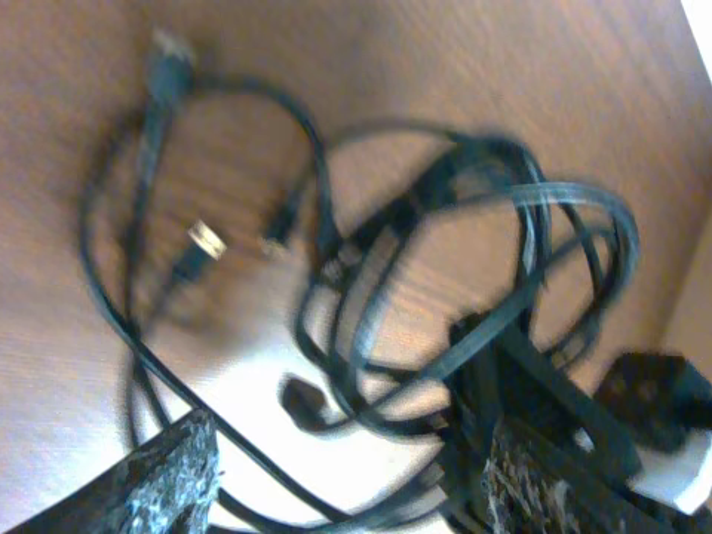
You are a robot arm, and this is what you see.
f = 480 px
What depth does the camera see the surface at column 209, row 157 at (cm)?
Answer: 24.1 centimetres
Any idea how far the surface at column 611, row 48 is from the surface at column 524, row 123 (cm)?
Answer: 15.6 centimetres
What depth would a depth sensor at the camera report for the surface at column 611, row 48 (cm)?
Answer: 46.3 centimetres
